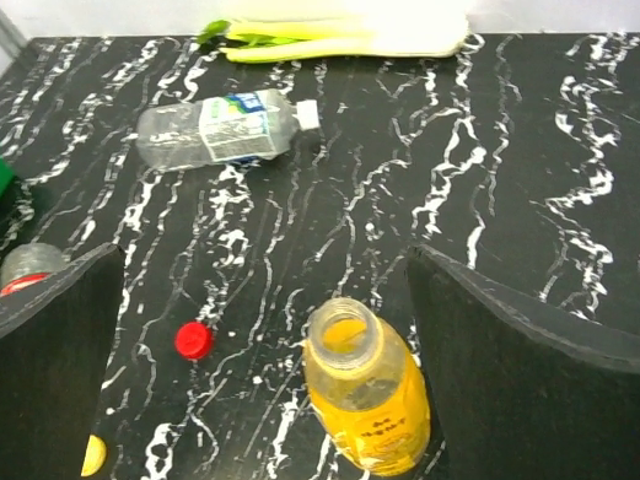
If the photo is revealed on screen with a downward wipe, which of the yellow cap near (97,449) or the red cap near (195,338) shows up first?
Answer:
the red cap
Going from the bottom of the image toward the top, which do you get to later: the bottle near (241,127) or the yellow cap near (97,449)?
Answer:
the bottle
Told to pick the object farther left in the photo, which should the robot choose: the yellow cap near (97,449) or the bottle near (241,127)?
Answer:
the yellow cap
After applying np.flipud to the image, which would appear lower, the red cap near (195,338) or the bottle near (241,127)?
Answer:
the bottle
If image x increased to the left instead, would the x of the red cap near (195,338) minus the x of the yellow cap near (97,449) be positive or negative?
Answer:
negative
